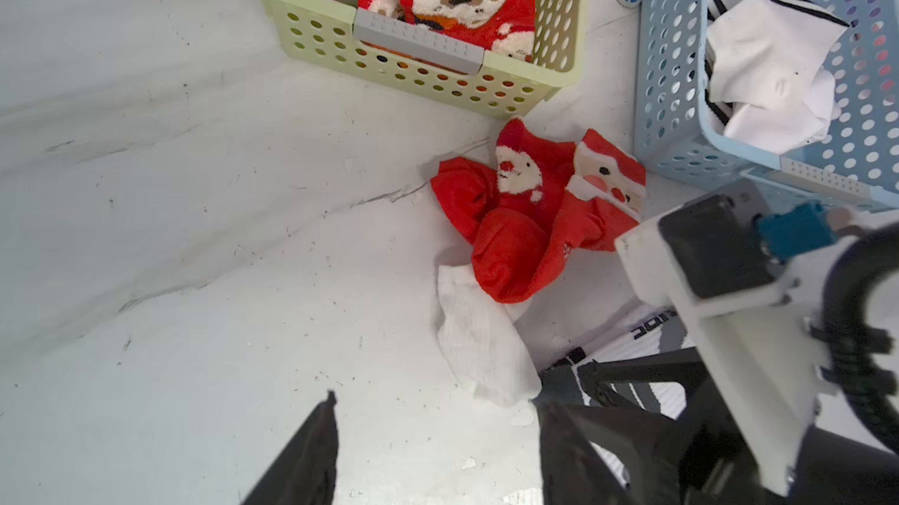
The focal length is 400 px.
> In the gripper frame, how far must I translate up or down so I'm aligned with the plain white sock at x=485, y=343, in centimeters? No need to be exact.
down 10
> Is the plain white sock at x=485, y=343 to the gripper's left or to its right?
right
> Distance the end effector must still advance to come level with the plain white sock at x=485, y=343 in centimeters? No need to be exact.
13
